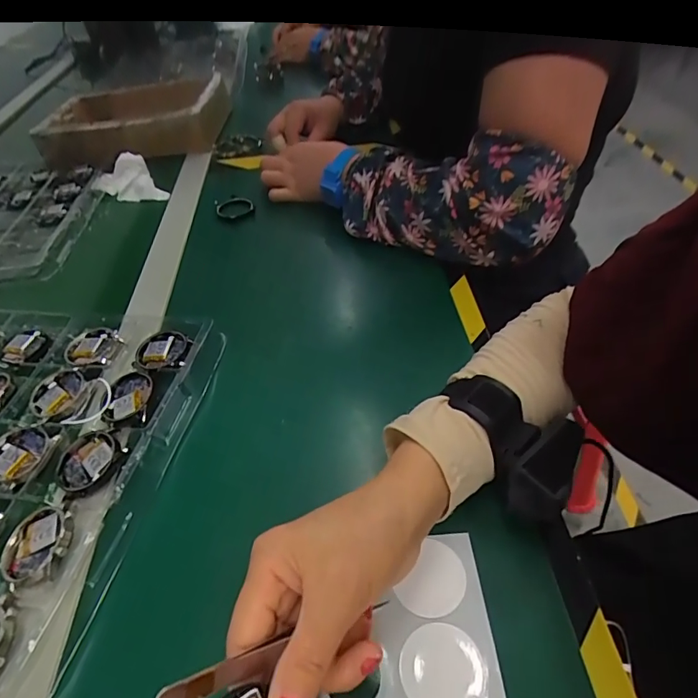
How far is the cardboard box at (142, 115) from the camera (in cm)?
74.3
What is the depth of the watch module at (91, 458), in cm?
33.6
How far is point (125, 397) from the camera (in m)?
0.368
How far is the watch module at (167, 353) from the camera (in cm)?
41.0
